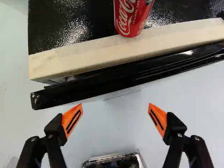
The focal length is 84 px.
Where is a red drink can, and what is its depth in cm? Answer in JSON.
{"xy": [129, 17], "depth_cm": 11.7}
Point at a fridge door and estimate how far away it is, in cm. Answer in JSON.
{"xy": [104, 84], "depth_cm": 15.0}
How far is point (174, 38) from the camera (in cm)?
15.9
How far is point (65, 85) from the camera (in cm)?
14.3
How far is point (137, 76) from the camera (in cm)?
15.5
